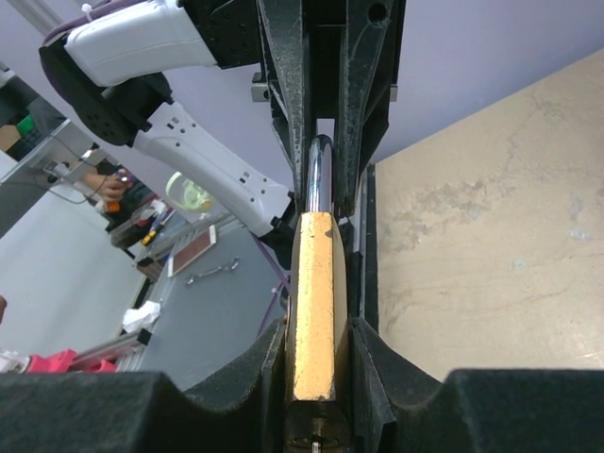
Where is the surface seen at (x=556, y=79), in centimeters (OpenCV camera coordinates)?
(39.5, -22.8, 61.2)

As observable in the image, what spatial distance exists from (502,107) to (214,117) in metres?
0.52

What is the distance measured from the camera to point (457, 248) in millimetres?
522

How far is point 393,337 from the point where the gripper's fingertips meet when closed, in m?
0.38

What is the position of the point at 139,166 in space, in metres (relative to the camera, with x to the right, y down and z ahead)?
(-0.410, -0.151, 1.059)

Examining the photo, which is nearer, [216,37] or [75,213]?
[216,37]

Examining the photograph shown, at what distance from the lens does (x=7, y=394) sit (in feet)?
0.11

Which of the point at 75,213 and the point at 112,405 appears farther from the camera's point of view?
the point at 75,213

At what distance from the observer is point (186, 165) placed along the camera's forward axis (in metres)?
0.50

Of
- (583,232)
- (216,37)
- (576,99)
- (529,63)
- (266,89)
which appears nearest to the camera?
(266,89)

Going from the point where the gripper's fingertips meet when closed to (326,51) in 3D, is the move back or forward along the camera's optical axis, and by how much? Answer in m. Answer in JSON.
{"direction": "forward", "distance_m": 0.055}

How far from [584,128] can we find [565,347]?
1.018ft

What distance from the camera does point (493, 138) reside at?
0.62 metres

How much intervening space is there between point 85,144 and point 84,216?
1756 millimetres

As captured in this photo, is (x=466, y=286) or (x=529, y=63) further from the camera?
(x=529, y=63)

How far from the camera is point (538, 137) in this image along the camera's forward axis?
1.828 ft

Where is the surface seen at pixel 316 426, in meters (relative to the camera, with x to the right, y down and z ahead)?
(0.003, 0.046, 0.094)

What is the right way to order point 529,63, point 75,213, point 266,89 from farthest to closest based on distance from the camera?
point 75,213 > point 529,63 > point 266,89

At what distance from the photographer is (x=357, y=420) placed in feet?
0.33

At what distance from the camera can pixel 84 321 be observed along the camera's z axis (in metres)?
2.59

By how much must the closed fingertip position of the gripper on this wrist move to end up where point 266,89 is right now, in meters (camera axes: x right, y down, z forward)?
(-0.024, -0.111, 0.077)

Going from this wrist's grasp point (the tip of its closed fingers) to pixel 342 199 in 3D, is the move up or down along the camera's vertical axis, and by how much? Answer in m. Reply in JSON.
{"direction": "up", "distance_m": 0.048}

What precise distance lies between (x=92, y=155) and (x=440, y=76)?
3.449ft

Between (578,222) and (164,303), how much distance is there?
0.81m

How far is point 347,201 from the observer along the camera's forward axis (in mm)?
164

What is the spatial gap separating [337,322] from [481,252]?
1.461ft

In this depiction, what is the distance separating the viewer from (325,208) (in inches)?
5.19
